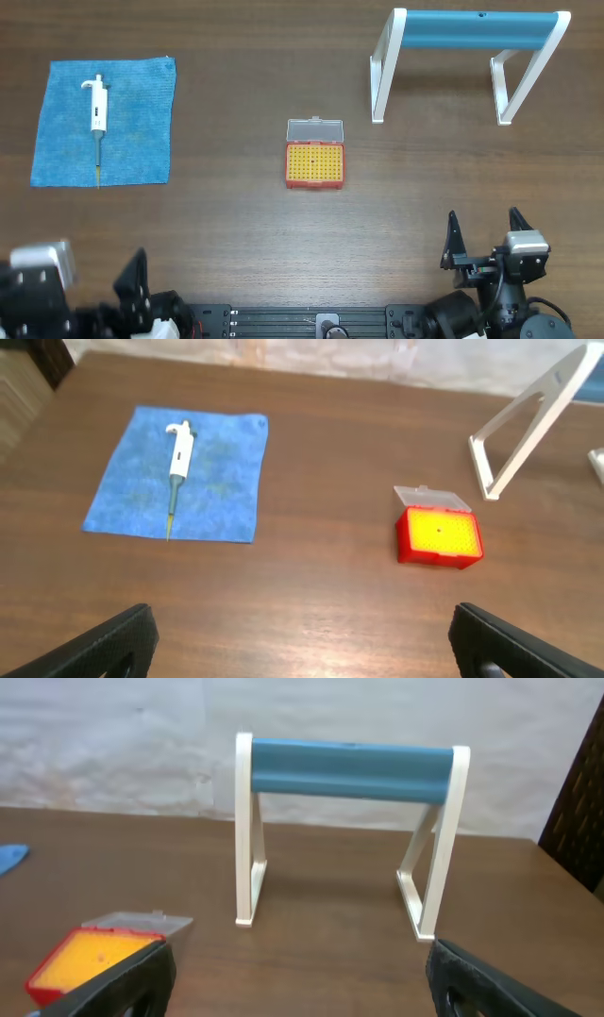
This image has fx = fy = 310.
**how much left or right till im lined up with the stand at <353, 770>**
Probably 6 centimeters right.

**How far forward along the approach axis does the box at <85, 960> sit relative to the gripper's fingertips?**
Approximately 18 centimeters.

**Left/right offset of the box at <85, 960> with respect to the end effector?**
26 centimeters left, more or less.

**Along the approach axis only, how far from the fingertips to the stand at <353, 770>?**
34 centimeters in the pointing direction.

**Give the up/down error between the gripper's forward axis and the box at <85, 960>, measured in the wrist camera view.**
About 21 centimeters down.

